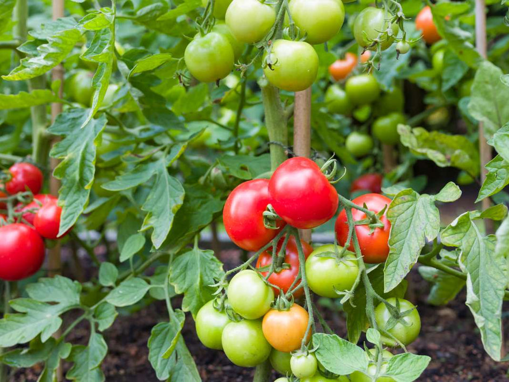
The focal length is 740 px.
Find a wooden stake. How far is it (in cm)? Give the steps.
Location: (303, 134)
Opposite edges: (301, 91), (304, 241)
Size in pixels = √((304 - 301)² + (241 - 91)²) = 150 px
True size ≈ 16.0 cm
Depth = focal length × true size / size in pixels = 740 × 16.0 / 150 = 78.9 cm
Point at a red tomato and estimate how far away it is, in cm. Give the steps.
Location: (303, 194)
Opposite edges: (280, 165), (325, 222)
Size in pixels = √((325 - 280)² + (222 - 165)²) = 73 px
True size ≈ 6.2 cm
Depth = focal length × true size / size in pixels = 740 × 6.2 / 73 = 62.8 cm
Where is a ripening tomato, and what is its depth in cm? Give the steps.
Location: (248, 215)
Opposite edges: (248, 181), (249, 250)
Size in pixels = √((249 - 248)² + (250 - 181)²) = 69 px
True size ≈ 6.4 cm
Depth = focal length × true size / size in pixels = 740 × 6.4 / 69 = 68.6 cm
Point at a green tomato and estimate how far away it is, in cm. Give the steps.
Location: (331, 270)
Opposite edges: (306, 280), (357, 261)
Size in pixels = √((357 - 306)² + (280 - 261)²) = 54 px
True size ≈ 4.7 cm
Depth = focal length × true size / size in pixels = 740 × 4.7 / 54 = 64.4 cm
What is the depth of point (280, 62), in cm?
65.1
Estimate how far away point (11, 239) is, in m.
0.865
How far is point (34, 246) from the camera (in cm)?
88.0
